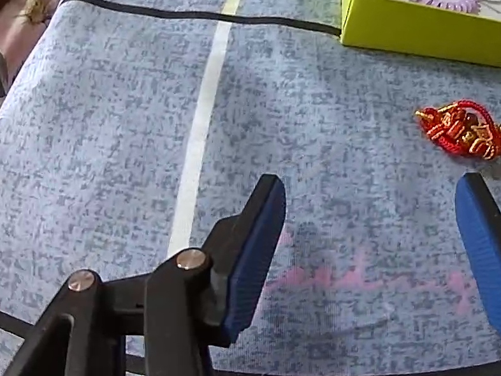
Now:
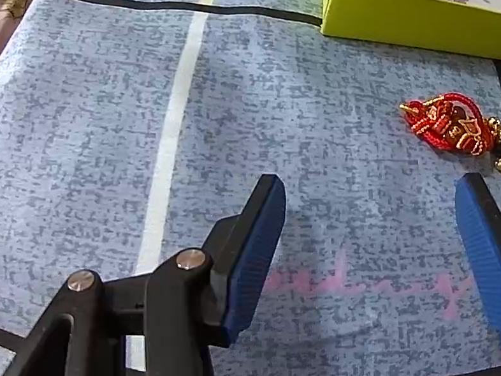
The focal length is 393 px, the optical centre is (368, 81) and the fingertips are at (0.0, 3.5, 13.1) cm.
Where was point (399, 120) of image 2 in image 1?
[415, 125]
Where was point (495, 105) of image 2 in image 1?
out of view
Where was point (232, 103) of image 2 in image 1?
[257, 108]
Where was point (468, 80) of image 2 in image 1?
[480, 88]
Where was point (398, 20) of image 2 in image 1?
[413, 30]
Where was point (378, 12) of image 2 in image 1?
[395, 23]
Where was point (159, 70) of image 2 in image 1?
[186, 77]
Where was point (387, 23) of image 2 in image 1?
[403, 33]
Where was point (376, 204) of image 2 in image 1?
[393, 205]
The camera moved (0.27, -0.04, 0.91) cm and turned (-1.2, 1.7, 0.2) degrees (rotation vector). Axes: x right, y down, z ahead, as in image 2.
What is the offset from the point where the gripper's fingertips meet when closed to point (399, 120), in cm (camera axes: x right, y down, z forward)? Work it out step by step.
Same point in image 1: (415, 125)
Lens distortion: small
With the camera's turn undone = (415, 125) rotated by (1.2, -1.7, -0.2) degrees = (403, 116)
Shift in x = 403 - 399 = 4 px, too small to triangulate
Depth by eye ≈ 16.7 cm
Right of the camera = (x - centre x) · depth / focal length = (399 - 368) · 16.7 / 393 = 1.3 cm
Down from the camera = (y - centre y) · depth / focal length = (120 - 81) · 16.7 / 393 = 1.7 cm
From the fingertips = (right, down, depth) - fingertips = (1.3, 1.7, 16.7) - (0.0, 3.5, 13.1) = (1.3, -1.8, 3.6) cm
Between the fingers? no
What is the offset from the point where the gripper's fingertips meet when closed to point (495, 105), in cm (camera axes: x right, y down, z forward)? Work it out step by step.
Same point in image 1: out of view, so can't triangulate
Depth by eye ≈ 18.8 cm
Right of the camera ≈ 6.3 cm
Down from the camera ≈ 1.2 cm
From the fingertips = (right, down, depth) - fingertips = (6.3, 1.2, 18.8) - (0.0, 3.5, 13.1) = (6.3, -2.3, 5.7) cm
Between the fingers? no
